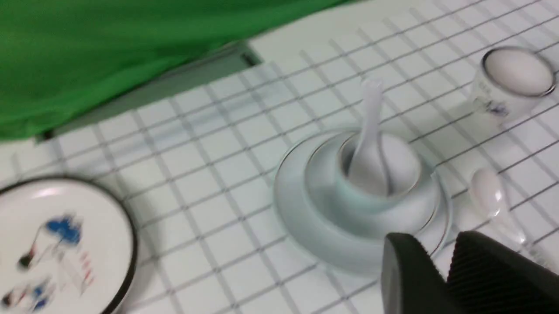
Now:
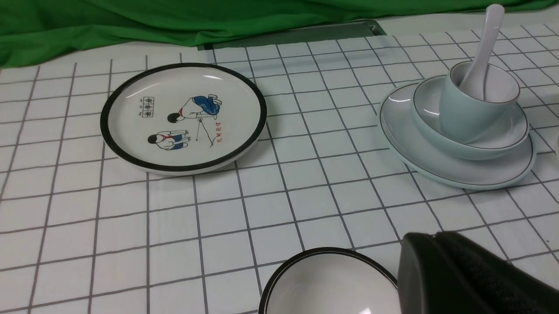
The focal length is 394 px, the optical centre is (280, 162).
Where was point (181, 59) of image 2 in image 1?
[17, 165]
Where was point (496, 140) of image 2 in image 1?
[403, 211]
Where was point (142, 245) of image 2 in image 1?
out of view
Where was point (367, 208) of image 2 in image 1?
out of view
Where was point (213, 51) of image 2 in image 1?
[55, 141]
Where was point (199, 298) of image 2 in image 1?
out of view
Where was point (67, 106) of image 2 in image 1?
out of view
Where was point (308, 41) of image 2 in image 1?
[173, 94]
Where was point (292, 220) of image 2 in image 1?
out of view
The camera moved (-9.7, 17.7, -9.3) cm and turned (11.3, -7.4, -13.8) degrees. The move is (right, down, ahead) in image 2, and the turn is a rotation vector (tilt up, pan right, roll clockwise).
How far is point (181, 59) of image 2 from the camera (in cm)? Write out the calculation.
Match in image 1: (17, 165)
Lens distortion: small
Corrected for the turn = (17, 165) rotated by (-11.3, 7.4, 13.8) degrees = (81, 187)
Disparity in y = 187 - 59 = 128 px
Pixels from centre = 187 - 162 = 25 px
Depth = (focal length * move down - pixels from centre * move ahead) / disparity = (394 * 17.7 - 25 * (-9.3)) / 128 = (6973.8 - (-232.5)) / 128 = 7206.3 / 128 = 56.3 cm
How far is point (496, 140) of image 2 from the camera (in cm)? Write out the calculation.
Match in image 1: (403, 211)
Lens distortion: small
Corrected for the turn = (403, 211) rotated by (-11.3, 7.4, 13.8) degrees = (443, 335)
Disparity in y = 335 - 140 = 195 px
Pixels from centre = 335 - 162 = 173 px
Depth = (focal length * move down - pixels from centre * move ahead) / disparity = (394 * 17.7 - 173 * (-9.3)) / 195 = (6973.8 - (-1608.9)) / 195 = 8582.7 / 195 = 44.0 cm
